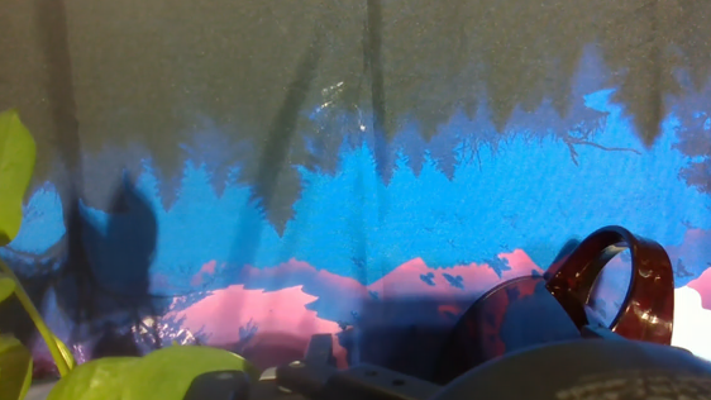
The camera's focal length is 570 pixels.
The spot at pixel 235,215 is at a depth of 0.42 m.
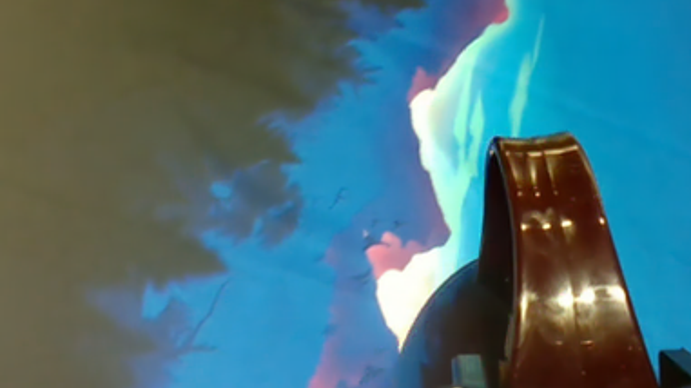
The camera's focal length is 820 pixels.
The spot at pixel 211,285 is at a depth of 0.56 m.
